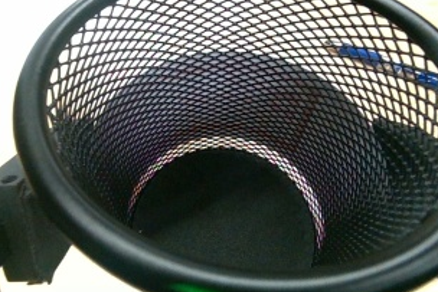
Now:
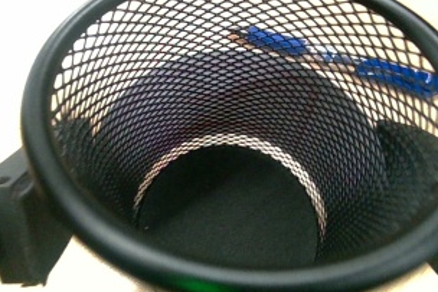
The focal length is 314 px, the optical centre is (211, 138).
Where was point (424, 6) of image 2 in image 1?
out of view
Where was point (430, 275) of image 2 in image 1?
out of view
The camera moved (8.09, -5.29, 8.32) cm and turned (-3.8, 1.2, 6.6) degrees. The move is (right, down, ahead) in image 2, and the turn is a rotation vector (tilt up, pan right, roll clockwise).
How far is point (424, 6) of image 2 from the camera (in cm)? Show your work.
Match in image 1: out of view, so can't triangulate
Depth by eye ≈ 24.6 cm
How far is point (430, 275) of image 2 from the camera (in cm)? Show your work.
Match in image 1: out of view, so can't triangulate
Depth by eye ≈ 13.4 cm
